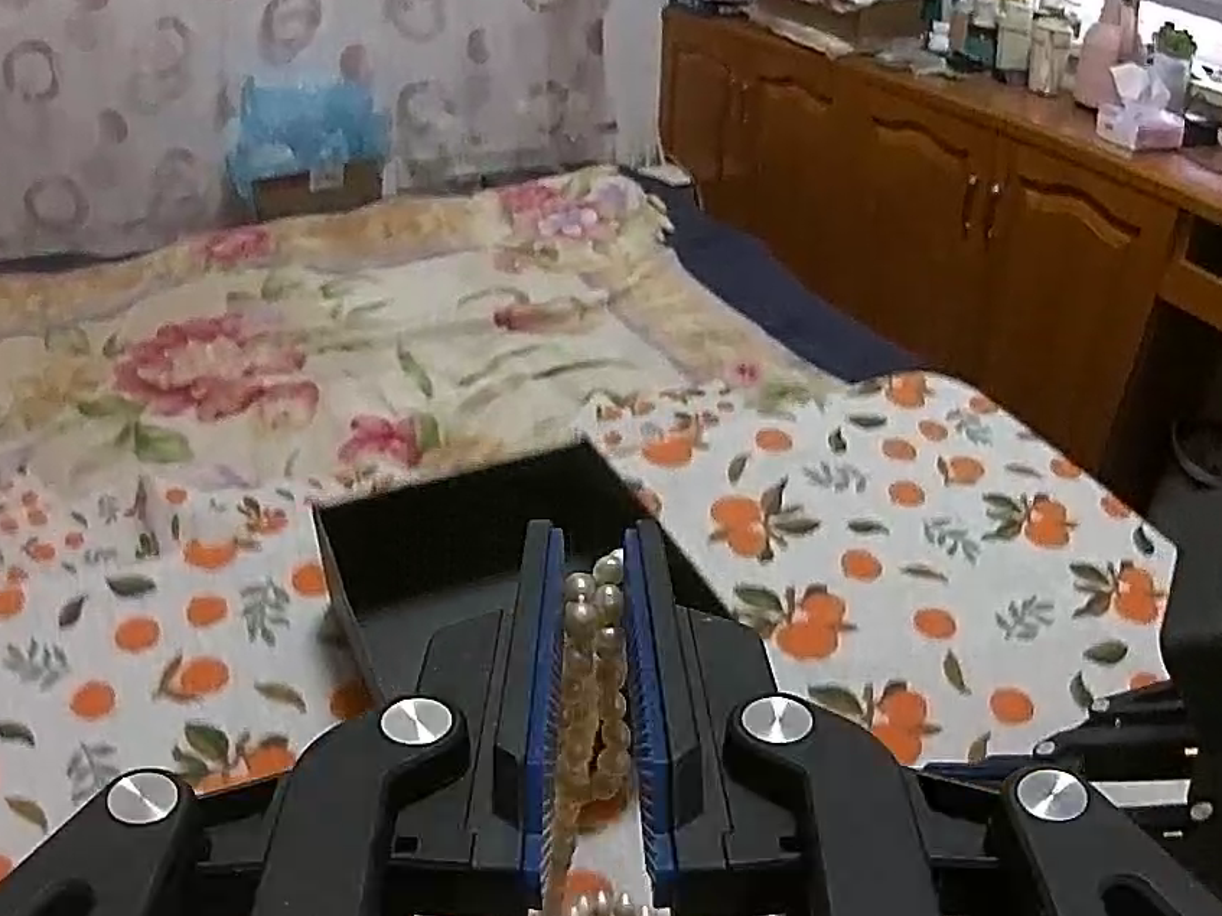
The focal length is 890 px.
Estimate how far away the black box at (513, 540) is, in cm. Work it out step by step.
Real size ≈ 14.0 cm
Edge pixels: (336, 611), (631, 493)
Size in the image = √((631 - 336)² + (611 - 493)²) = 318 px
Depth = focal length · real size / size in the image = 890 · 14.0 / 318 = 39.2 cm
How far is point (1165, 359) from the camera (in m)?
1.302
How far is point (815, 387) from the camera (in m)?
1.080
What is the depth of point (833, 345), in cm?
117.7
